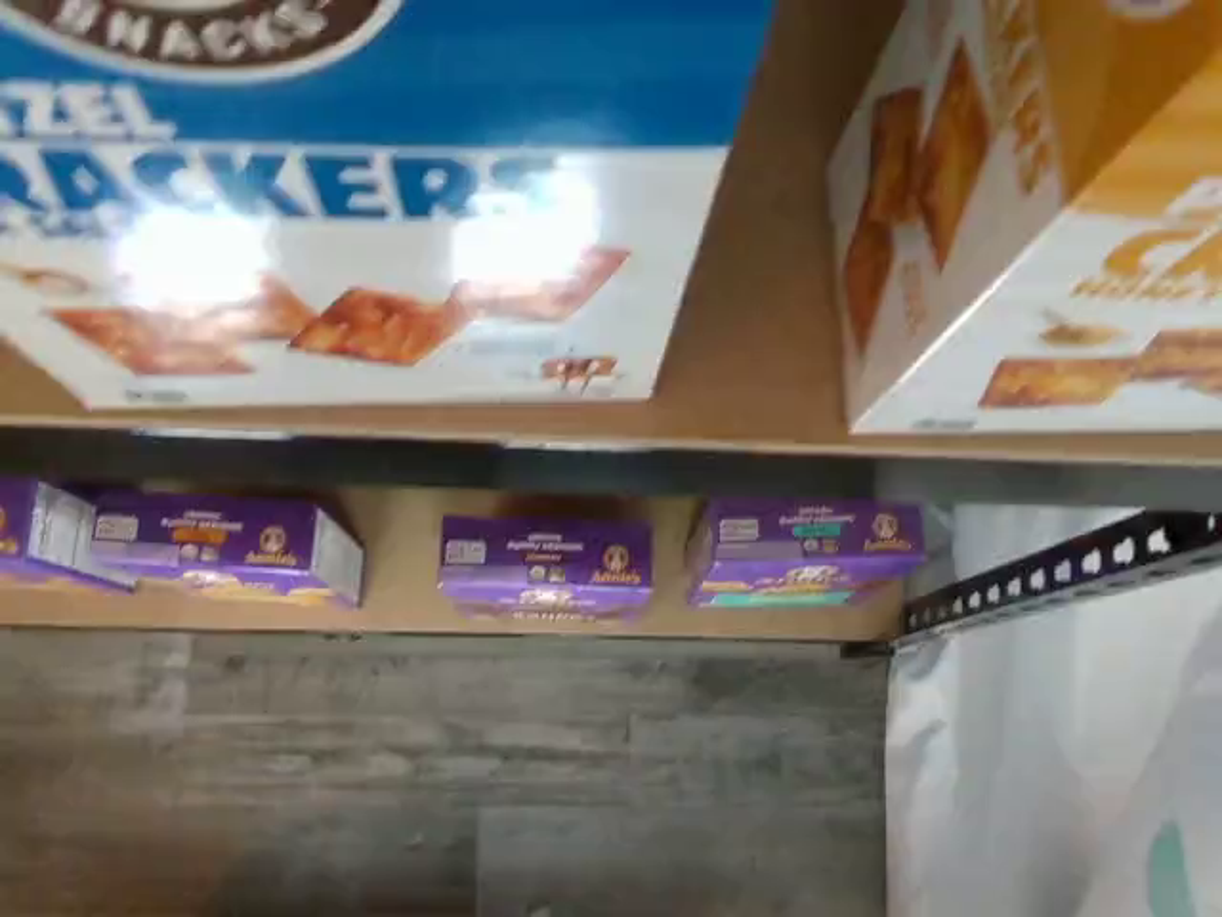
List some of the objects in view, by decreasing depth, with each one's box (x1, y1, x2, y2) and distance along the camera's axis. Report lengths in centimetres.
purple snack box: [0, 478, 136, 590], 75.5 cm
purple snack box: [689, 499, 924, 608], 75.1 cm
purple snack box: [439, 516, 651, 621], 73.9 cm
purple snack box: [92, 491, 363, 606], 73.4 cm
yellow and white cracker box: [829, 0, 1222, 434], 18.3 cm
blue and white cracker box: [0, 0, 771, 409], 18.1 cm

